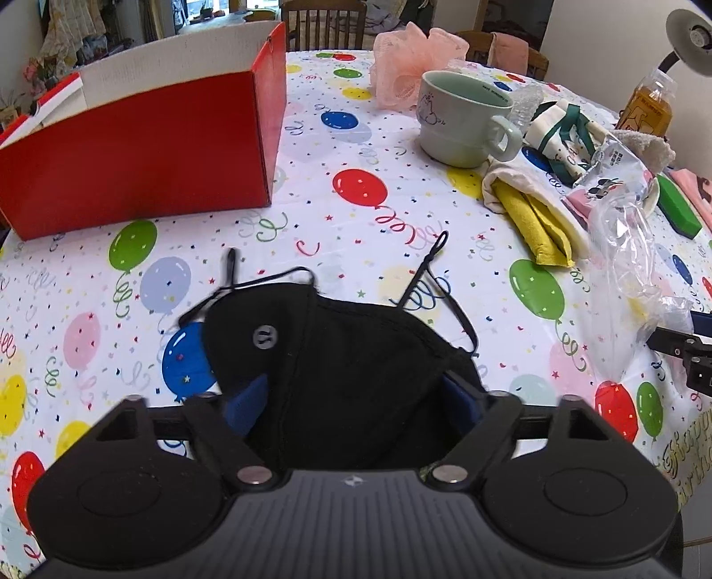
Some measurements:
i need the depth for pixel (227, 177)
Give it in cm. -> 21.2 centimeters
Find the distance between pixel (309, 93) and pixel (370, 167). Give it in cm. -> 19.2 centimeters
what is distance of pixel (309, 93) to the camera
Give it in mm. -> 374 millimeters
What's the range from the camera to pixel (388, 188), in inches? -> 10.4 inches
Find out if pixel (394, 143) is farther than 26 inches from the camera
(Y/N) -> N
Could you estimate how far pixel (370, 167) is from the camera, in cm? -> 28.0 centimeters
